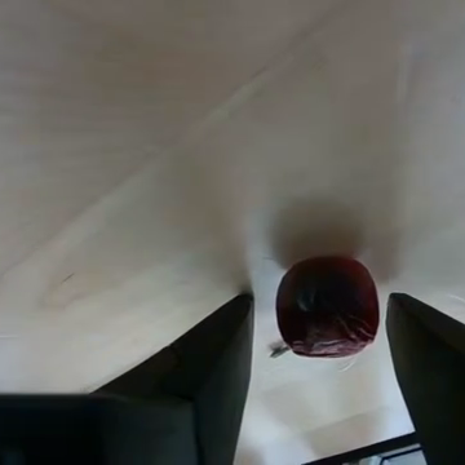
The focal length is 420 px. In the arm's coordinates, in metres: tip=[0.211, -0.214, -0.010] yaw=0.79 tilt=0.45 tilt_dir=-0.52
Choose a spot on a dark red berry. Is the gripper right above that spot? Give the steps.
Dark red berry: at (326, 306)
Going straight down, the gripper lands at: (309, 309)
Offset right in the image ≈ 0.001 m
Offset up in the image ≈ 0.018 m
Image right, in the arm's axes = (cos(yaw), sin(yaw)) = (cos(0.79), sin(0.79)) = (0.704, 0.710)
Image up, in the arm's axes = (-sin(yaw), cos(yaw)) = (-0.710, 0.704)
Move = offset right · image right + offset up · image up = 0.001 · (0.704, 0.710) + 0.018 · (-0.710, 0.704) = (-0.012, 0.013) m
Target = tip + move = (0.211, -0.214) + (-0.012, 0.013) = (0.199, -0.201) m
Length of the move = √((-0.012)² + 0.013²) = 0.018 m
Lined up (within 0.02 m)? 0.018 < 0.02, so yes
